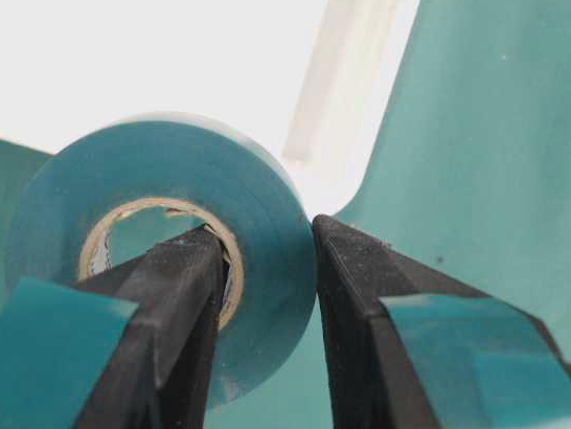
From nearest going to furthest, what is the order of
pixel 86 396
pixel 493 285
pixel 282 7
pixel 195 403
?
pixel 86 396, pixel 195 403, pixel 282 7, pixel 493 285

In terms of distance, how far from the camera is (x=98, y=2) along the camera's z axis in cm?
34.4

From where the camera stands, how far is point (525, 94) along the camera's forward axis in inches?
14.28

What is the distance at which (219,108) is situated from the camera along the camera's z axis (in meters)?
0.358

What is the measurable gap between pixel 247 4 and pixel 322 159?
9.0 centimetres

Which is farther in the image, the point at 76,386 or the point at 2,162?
the point at 2,162

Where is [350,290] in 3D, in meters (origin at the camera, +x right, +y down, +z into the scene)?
(0.011, 0.013, 0.114)

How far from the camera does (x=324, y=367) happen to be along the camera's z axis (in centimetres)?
39.2

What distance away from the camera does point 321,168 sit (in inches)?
13.77

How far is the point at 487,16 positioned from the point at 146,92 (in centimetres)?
18.6

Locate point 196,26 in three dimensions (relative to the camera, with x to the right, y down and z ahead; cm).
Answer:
(-4.7, -9.9, 34.8)

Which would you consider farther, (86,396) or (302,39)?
(302,39)

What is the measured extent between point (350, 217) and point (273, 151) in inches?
2.24

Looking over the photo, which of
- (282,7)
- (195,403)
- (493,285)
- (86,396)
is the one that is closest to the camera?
(86,396)

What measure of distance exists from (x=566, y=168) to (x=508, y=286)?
0.073 m

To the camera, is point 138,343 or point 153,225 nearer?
point 138,343

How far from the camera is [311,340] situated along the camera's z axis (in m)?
0.387

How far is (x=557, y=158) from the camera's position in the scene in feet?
1.214

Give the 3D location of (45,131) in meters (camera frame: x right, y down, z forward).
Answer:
(-0.119, -0.041, 0.325)

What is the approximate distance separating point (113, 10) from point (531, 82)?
22.6 centimetres

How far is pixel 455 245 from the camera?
14.91 inches

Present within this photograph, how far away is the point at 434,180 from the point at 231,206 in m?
0.246

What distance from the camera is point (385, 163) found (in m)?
0.368
